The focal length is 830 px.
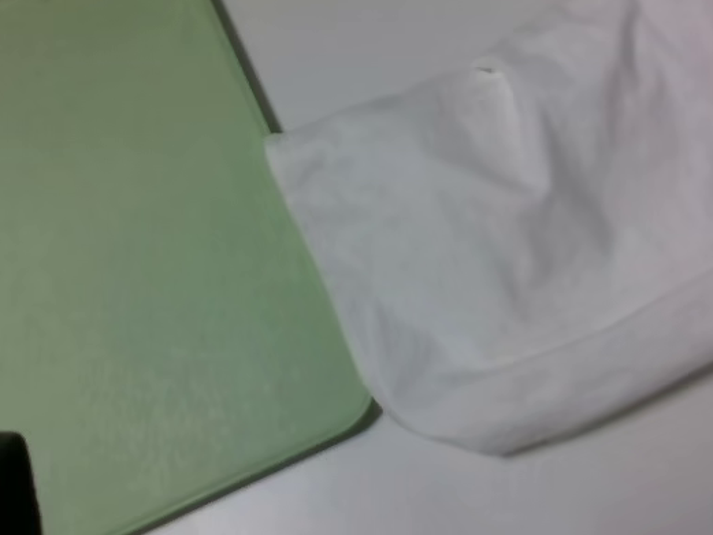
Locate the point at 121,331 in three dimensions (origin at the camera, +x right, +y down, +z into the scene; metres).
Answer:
(-0.135, 0.037, 0.475)

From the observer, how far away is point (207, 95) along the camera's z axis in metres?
0.509

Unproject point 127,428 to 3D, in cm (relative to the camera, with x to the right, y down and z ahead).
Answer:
(-12.7, 9.0, 46.0)

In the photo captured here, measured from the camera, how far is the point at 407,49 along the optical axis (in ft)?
1.644

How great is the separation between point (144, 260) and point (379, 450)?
6.91 inches

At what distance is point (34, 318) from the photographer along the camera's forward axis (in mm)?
485

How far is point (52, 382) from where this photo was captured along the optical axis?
0.473m

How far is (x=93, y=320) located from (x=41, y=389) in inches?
1.88

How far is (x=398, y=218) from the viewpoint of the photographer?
1.545 ft

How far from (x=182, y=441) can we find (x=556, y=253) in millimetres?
228

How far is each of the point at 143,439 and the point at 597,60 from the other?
32.4 centimetres

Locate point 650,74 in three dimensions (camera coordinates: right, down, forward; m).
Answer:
(0.157, -0.103, 0.451)

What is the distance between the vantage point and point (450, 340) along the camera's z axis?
17.72 inches

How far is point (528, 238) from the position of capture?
0.455m

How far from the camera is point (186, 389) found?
1.512 feet

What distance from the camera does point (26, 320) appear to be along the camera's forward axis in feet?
1.592

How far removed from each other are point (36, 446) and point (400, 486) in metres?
0.205

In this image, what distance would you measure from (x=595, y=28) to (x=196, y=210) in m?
0.247
